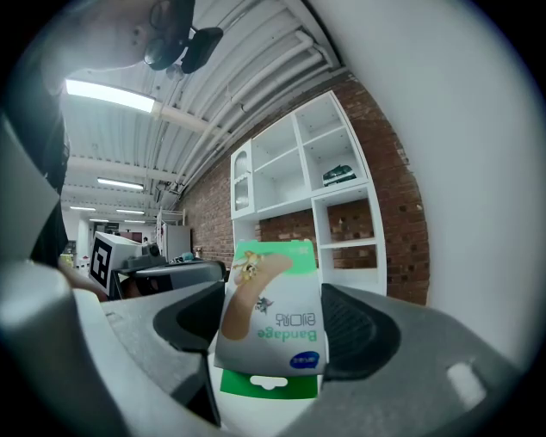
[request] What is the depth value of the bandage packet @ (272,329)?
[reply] 2.6 inches
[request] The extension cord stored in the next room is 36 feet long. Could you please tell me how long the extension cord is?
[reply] 36 feet
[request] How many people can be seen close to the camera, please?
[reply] There is one person close to the camera, at the upper left.
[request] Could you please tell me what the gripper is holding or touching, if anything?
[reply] The gripper is holding a green and white packet of bandages.
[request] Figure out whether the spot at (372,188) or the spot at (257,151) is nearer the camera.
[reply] the spot at (372,188)
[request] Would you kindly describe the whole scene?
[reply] This is a wide-angle view of an indoor room with a brick wall, a white shelving unit and a white ceiling with pipes and long lights. A gripper is in the foreground with an item between its dark fingers, and part of a person wearing glasses is visible at the upper left.
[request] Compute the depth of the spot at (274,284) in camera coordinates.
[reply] 3.4 inches
